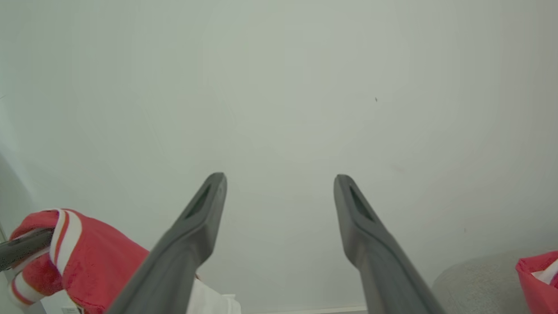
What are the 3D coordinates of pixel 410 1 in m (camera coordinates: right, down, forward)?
(0.262, -0.310, 0.542)

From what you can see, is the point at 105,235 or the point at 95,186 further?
the point at 95,186

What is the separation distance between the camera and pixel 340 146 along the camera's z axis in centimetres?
63.3

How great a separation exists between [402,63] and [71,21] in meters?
0.797

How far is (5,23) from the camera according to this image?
71.8 cm

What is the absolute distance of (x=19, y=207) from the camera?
867 mm

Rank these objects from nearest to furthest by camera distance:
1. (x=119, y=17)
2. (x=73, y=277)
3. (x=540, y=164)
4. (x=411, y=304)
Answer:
(x=411, y=304) → (x=73, y=277) → (x=540, y=164) → (x=119, y=17)

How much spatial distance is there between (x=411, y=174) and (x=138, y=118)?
0.685 m

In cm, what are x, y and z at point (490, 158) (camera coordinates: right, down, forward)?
(46.0, 0.3, 57.6)

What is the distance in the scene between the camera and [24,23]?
27.89 inches

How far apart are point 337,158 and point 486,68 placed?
353mm

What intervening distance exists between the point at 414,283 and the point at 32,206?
1144 millimetres

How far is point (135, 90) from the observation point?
2.290ft

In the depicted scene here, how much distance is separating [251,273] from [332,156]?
0.399 metres

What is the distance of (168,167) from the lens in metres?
0.730

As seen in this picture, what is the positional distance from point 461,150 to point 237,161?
51.2 cm

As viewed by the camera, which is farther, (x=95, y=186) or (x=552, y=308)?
(x=95, y=186)

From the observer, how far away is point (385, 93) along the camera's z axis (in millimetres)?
589

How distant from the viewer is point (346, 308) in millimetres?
721

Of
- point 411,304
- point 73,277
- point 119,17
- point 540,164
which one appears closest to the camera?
point 411,304

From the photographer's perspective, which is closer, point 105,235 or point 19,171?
point 105,235

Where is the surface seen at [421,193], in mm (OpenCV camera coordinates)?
(328, 84, 621)

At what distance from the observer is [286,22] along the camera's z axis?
0.595 metres
